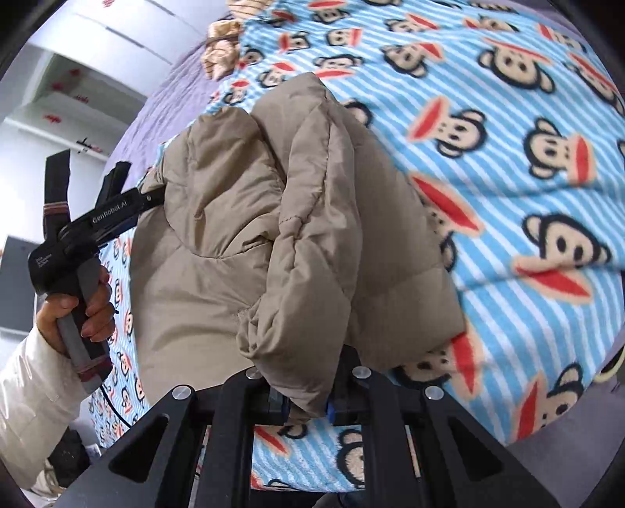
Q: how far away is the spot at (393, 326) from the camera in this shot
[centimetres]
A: I'd estimate 16 cm.
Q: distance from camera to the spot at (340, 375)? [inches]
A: It's about 4 in away.
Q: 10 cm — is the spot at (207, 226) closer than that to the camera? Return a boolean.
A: false
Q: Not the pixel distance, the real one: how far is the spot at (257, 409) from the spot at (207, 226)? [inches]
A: It's about 6 in.
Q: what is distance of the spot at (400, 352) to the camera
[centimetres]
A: Maybe 16 cm.
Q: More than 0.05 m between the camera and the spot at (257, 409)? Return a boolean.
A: true
